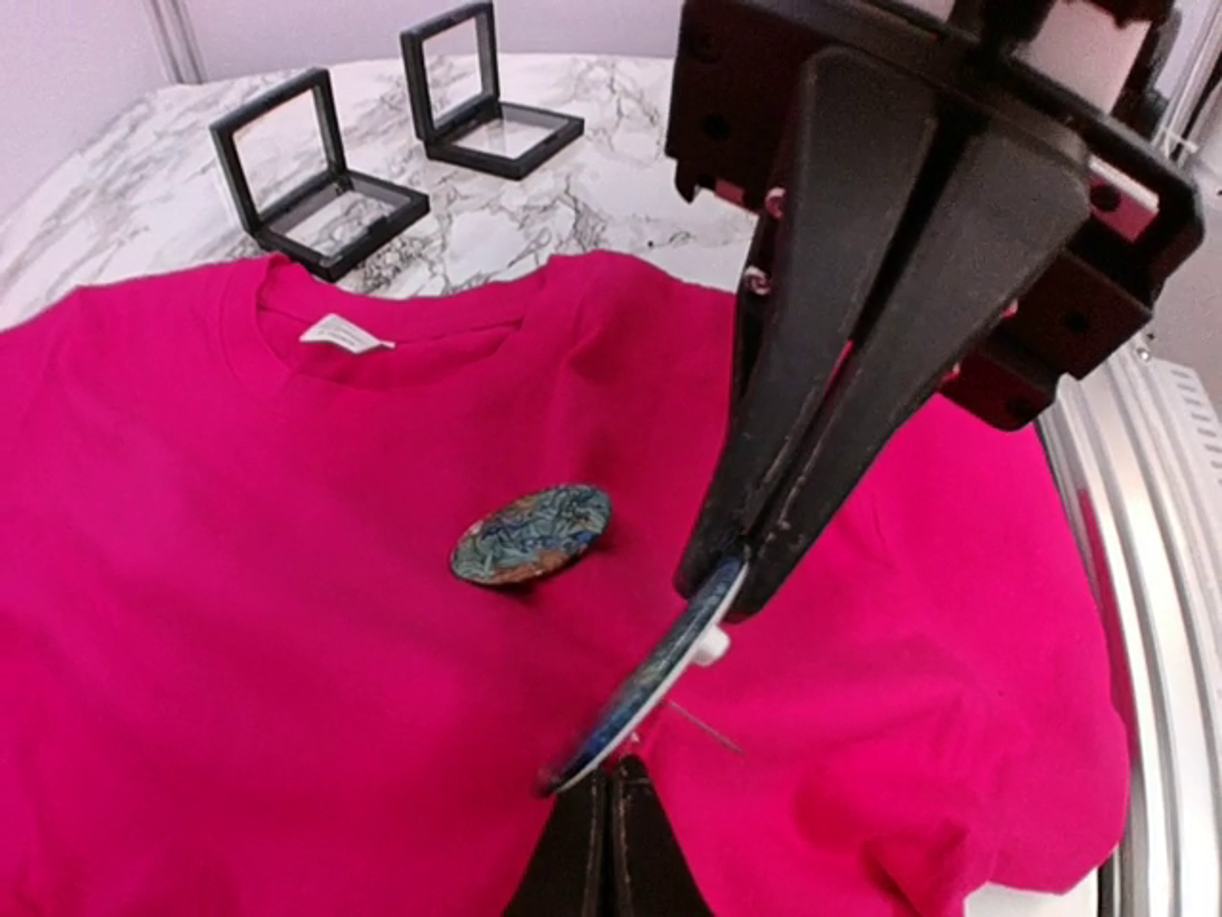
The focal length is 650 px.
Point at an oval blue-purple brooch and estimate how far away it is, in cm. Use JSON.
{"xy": [545, 530], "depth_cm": 18.8}
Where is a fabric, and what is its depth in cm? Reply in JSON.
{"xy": [270, 715], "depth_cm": 15.5}
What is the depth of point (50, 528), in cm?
19.1
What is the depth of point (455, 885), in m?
0.136
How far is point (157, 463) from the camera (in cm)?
20.4
